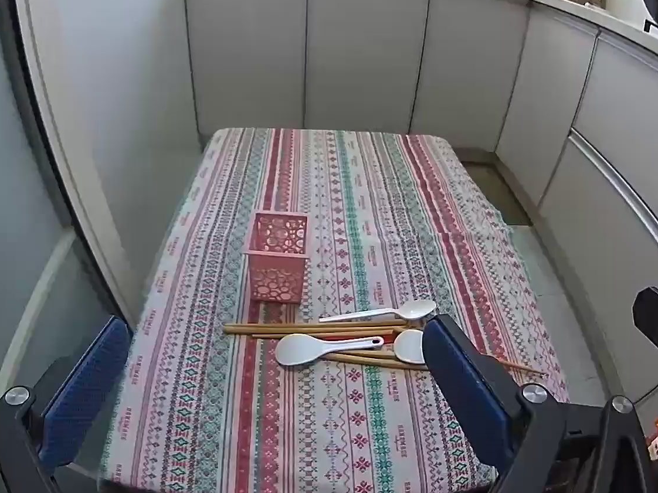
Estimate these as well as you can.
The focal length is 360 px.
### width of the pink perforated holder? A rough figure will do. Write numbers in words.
seven centimetres

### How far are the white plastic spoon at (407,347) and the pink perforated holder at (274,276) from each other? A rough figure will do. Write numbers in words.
twenty centimetres

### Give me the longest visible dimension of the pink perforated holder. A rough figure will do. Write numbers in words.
twelve centimetres

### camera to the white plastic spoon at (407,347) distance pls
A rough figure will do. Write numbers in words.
forty-two centimetres

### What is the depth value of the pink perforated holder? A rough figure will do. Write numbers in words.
forty-five centimetres

